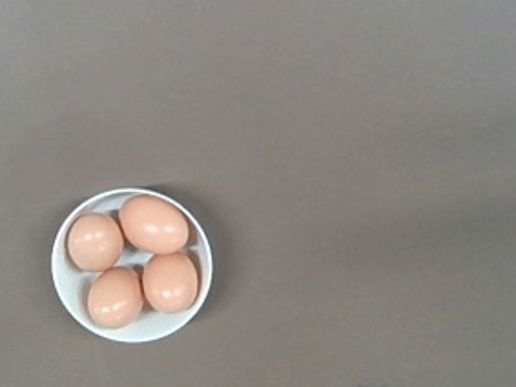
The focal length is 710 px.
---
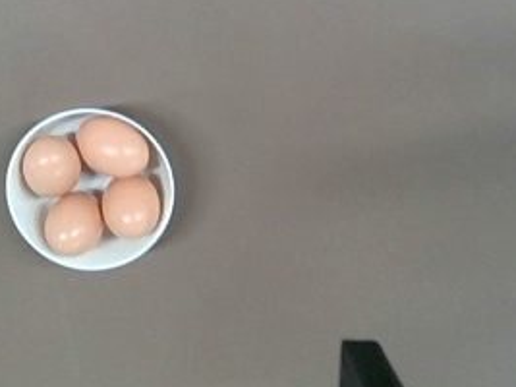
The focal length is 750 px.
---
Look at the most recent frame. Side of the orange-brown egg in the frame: left.
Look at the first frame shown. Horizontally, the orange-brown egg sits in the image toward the left.
